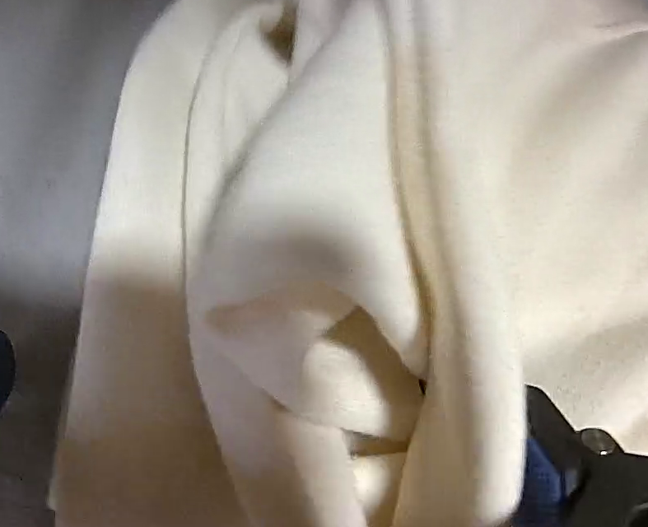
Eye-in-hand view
How much distance separates the camera from the spot at pixel (333, 125)?
=> 9.2 cm
How much distance separates the camera from the spot at pixel (335, 321)?
=> 8.9 cm
How much distance separates the camera from the spot at pixel (287, 419)?
=> 9.0 cm
How much distance separates the camera from the spot at pixel (53, 66)?
=> 13.5 cm
How much distance separates the camera from the spot at pixel (318, 502)?
=> 8.5 cm
How much distance separates the camera from the spot at pixel (258, 305)?
=> 9.0 cm
Estimate how far from the lens the spot at pixel (528, 454) is.
=> 7.8 cm
Can you estimate how far the spot at pixel (258, 305) is from the spot at pixel (335, 321)?
=> 1.4 cm
